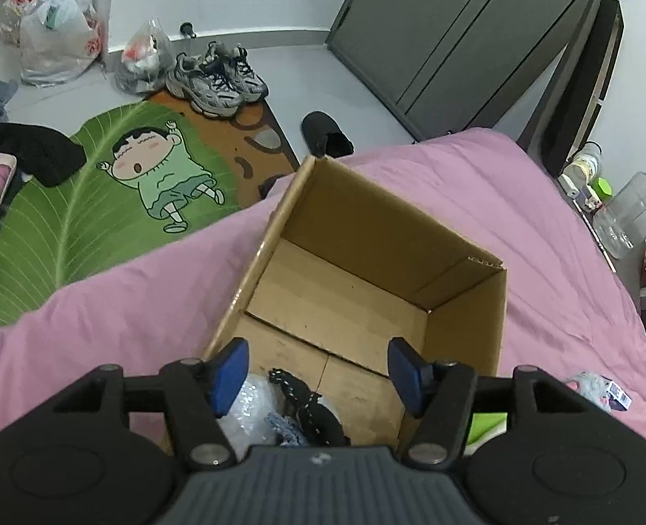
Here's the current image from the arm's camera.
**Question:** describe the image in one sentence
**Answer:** A black gripper with blue fingertips is over an open cardboard box on a pink-covered bed, with sneakers, plastic bags and a cartoon leaf mat on the floor behind.

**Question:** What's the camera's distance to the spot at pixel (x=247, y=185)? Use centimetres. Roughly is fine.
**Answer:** About 89 centimeters

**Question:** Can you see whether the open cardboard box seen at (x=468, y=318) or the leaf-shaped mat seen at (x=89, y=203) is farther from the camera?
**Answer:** The leaf-shaped mat

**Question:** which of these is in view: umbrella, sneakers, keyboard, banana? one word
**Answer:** Sneakers

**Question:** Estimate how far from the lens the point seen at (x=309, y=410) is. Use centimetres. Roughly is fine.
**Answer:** About 20 centimeters

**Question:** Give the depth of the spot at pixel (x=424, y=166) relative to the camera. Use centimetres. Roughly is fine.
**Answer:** About 42 centimeters

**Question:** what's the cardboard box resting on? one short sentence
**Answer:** It's resting on pink bedding.

